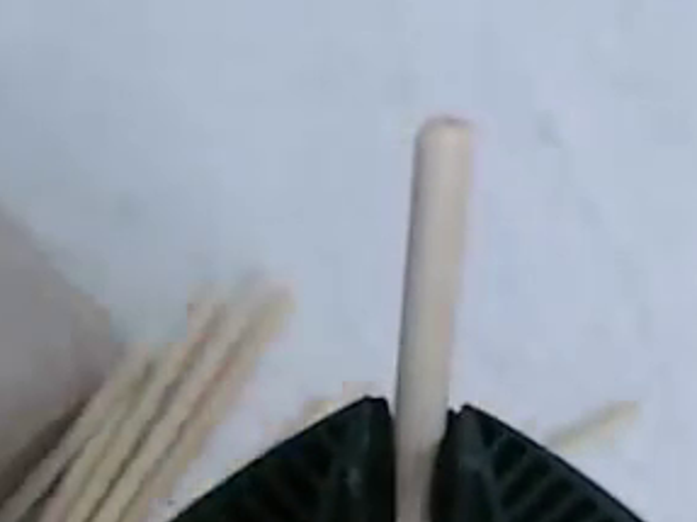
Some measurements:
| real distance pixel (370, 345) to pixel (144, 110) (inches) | 3.1 |
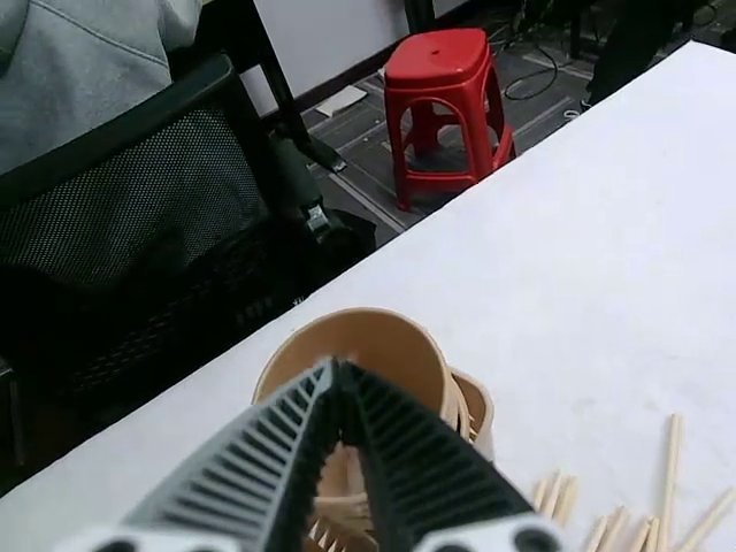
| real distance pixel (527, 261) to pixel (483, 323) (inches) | 3.0 |
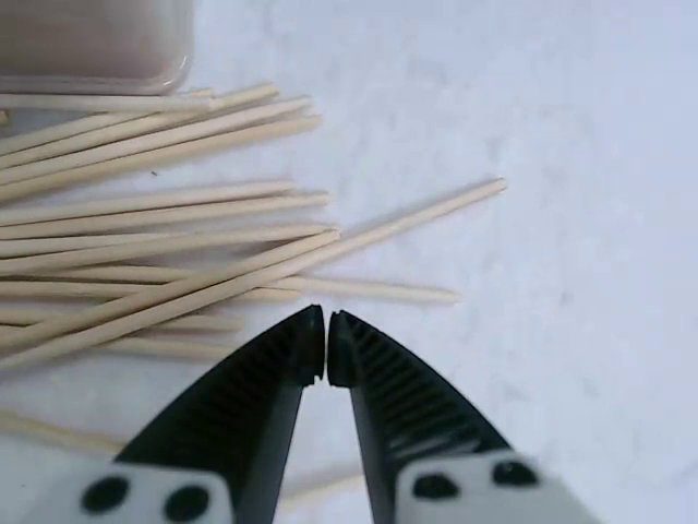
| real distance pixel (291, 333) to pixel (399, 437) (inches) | 1.8 |
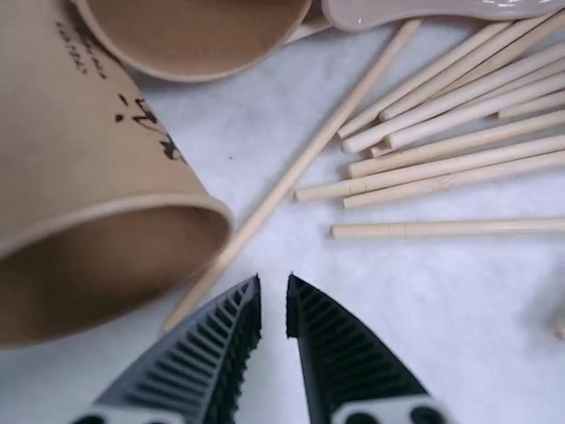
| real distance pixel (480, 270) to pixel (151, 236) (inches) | 4.5 |
